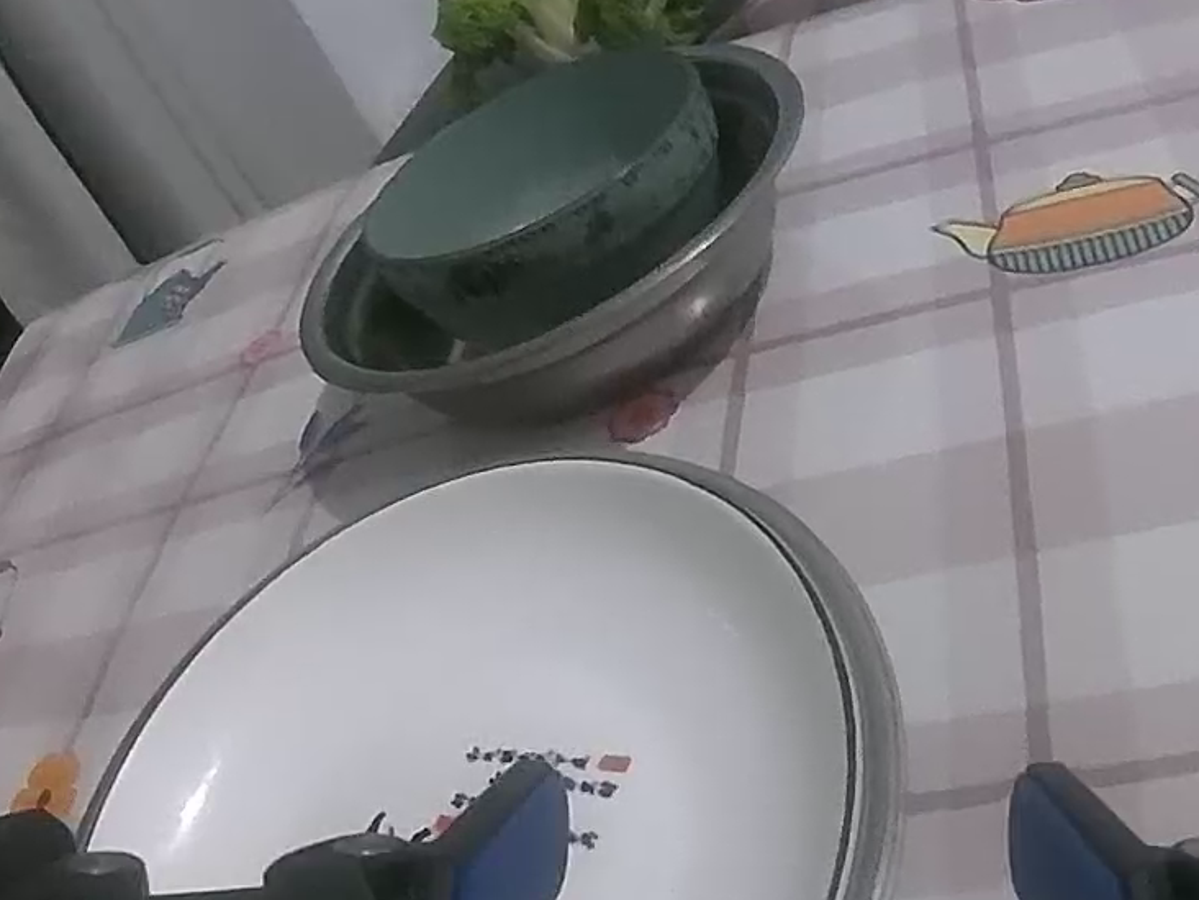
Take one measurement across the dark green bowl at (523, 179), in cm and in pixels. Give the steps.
Actual span ≈ 10.6 cm
Edges: (393, 289), (710, 105)
Span in pixels = √((710 - 393)² + (289 - 105)²) = 367 px
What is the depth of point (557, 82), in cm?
40.2
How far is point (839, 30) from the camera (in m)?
0.483
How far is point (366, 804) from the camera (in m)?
0.263
